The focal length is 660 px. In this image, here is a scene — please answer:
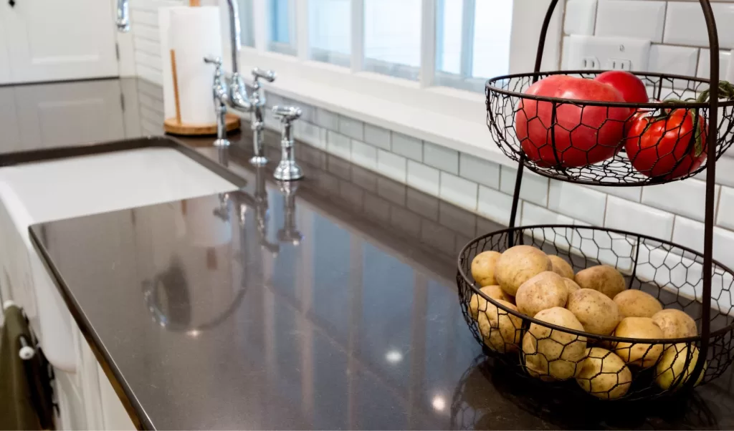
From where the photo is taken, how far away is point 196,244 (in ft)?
3.87

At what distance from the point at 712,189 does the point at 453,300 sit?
0.43 m

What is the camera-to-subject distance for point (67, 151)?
72.9 inches

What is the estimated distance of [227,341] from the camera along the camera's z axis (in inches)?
33.4

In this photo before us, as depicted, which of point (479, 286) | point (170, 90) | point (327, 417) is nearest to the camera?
point (327, 417)

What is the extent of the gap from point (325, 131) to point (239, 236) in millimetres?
608

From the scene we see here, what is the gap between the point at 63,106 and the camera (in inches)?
94.7

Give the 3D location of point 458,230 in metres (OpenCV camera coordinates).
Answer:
(0.17, 0.03, 1.24)

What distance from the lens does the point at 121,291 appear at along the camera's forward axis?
100cm

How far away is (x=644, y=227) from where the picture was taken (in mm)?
980

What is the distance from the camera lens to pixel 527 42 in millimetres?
1132

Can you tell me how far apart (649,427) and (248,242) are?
0.74 metres

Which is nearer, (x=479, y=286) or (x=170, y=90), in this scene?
(x=479, y=286)

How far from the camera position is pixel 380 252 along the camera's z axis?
115 cm

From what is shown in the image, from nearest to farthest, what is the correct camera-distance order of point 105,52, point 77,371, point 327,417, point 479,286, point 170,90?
point 327,417 → point 479,286 → point 77,371 → point 170,90 → point 105,52

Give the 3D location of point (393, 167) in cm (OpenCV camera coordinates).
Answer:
(6, -11, 152)

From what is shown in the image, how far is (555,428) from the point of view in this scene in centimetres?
68

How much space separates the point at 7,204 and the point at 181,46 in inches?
25.6

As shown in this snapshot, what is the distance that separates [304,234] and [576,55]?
1.84 ft

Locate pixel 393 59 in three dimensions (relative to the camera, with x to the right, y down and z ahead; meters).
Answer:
(0.07, -0.40, 1.69)

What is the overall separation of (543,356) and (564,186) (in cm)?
49

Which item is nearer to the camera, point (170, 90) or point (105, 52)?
point (170, 90)
